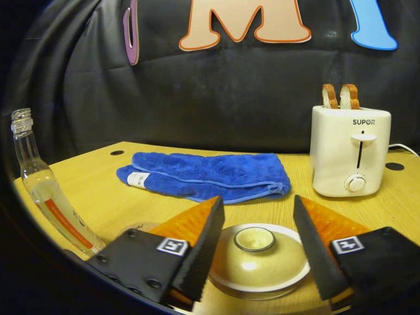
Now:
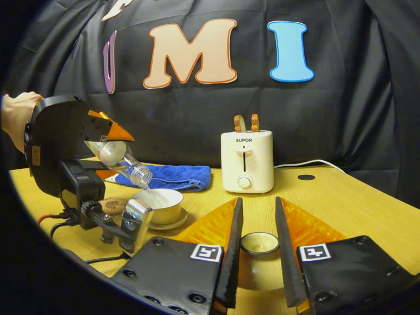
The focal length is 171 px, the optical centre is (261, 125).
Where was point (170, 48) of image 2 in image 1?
[215, 2]
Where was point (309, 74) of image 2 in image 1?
[393, 43]
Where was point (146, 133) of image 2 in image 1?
[184, 109]
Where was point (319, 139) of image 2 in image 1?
[402, 121]
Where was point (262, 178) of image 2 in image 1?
[376, 176]
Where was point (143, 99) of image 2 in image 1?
[179, 66]
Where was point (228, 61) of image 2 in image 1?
[297, 17]
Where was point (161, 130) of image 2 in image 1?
[205, 106]
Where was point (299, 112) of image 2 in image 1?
[385, 87]
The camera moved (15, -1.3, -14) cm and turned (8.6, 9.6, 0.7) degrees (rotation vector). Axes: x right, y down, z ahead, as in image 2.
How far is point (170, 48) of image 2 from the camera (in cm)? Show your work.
Match in image 1: (215, 2)
Lens distortion: too large to triangulate
Estimated depth ≈ 53.5 cm
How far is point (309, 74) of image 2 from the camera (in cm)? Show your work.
Match in image 1: (393, 43)
Lens distortion: too large to triangulate
Estimated depth ≈ 59.1 cm
